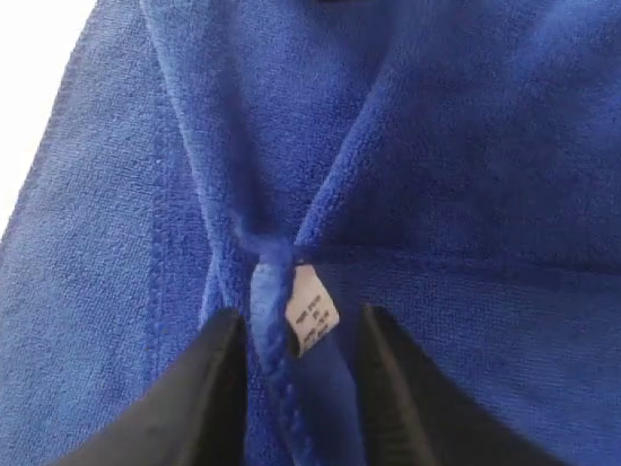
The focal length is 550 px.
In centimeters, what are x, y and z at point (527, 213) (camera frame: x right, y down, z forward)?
(6.3, -0.6, 16.5)

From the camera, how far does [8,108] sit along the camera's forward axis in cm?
21.2

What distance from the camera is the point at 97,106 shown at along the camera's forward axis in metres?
0.201

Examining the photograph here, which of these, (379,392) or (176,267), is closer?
(379,392)

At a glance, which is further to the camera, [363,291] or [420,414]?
[363,291]

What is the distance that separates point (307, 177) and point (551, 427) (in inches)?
3.72

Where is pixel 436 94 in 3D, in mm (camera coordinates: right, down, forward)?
(39, -43, 170)

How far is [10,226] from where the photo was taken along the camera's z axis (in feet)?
0.657

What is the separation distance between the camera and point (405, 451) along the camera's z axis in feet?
0.248

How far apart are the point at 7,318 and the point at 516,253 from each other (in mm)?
167

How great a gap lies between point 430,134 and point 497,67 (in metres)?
0.030

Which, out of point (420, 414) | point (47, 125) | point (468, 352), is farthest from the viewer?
point (47, 125)

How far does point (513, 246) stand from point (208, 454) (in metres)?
0.115

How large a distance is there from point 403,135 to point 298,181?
0.034 m

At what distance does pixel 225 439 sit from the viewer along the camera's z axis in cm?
9.5

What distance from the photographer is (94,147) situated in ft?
0.641

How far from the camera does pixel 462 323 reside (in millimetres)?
162

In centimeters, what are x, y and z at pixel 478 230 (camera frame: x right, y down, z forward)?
(5.0, -0.1, 16.7)

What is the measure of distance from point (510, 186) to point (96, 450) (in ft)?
0.448

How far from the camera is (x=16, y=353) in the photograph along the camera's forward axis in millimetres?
187

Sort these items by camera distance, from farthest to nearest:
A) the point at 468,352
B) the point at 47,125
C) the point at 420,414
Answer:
1. the point at 47,125
2. the point at 468,352
3. the point at 420,414

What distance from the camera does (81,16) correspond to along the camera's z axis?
0.692ft
